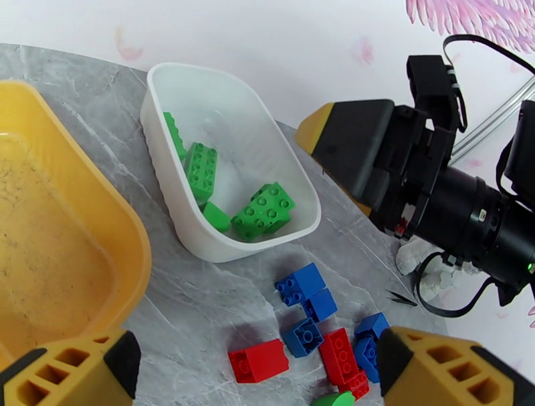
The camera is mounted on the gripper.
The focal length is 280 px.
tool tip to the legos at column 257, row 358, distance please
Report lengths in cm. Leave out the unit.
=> 14.1
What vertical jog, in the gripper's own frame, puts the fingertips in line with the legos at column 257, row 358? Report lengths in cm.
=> down by 12.2
